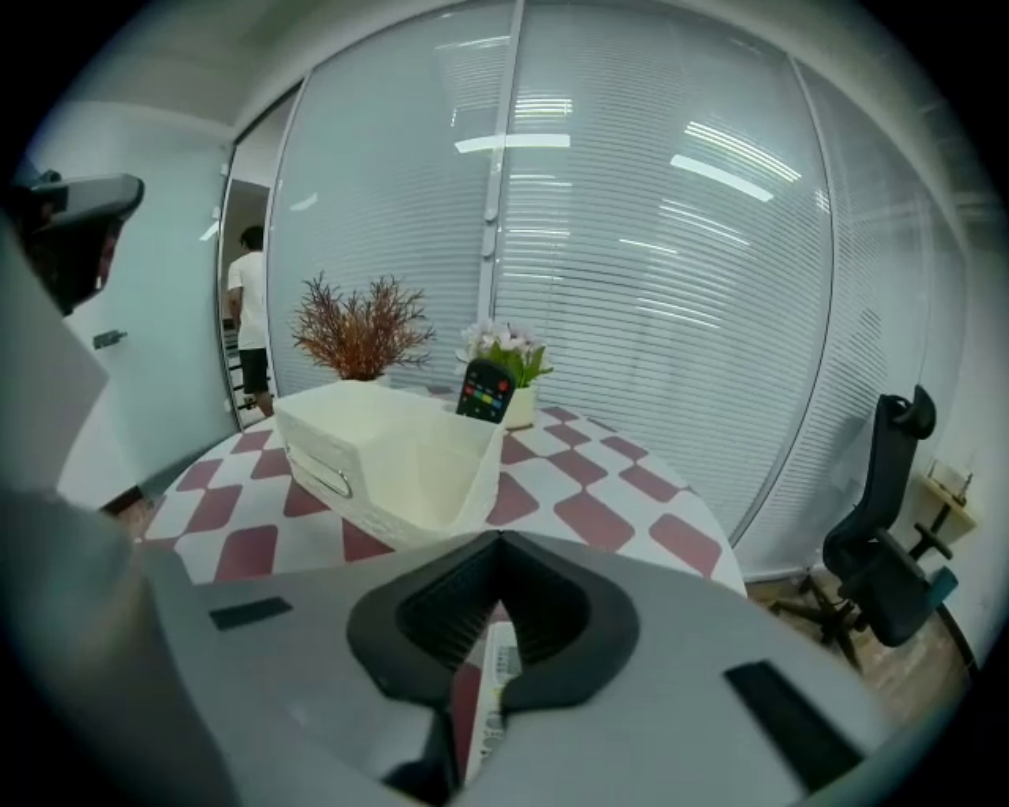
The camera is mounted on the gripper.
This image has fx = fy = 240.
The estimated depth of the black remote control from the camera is 21 cm.
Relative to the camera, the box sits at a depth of 19 cm.
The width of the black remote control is 5 cm.
